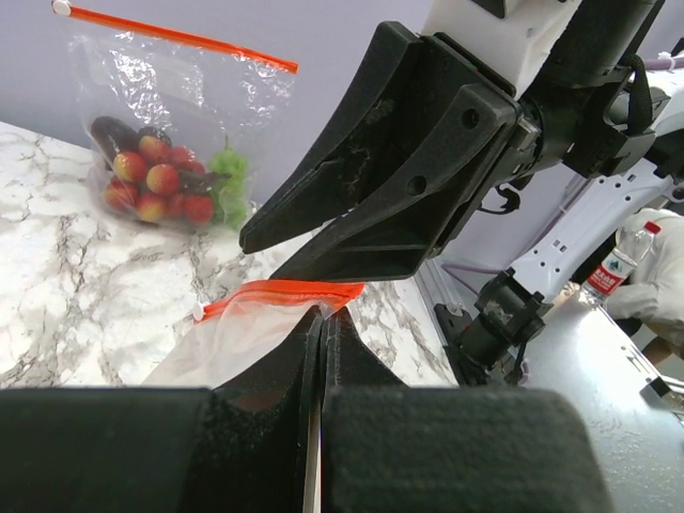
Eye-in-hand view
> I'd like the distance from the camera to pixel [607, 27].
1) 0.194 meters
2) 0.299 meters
1) 0.194 meters
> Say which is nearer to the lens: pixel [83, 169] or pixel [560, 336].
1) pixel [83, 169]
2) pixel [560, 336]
1) pixel [83, 169]
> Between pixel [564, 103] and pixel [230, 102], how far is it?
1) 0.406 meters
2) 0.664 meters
1) 0.406 meters
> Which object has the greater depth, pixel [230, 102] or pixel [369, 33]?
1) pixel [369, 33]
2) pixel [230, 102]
1) pixel [369, 33]
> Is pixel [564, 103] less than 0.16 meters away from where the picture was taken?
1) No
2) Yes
1) No
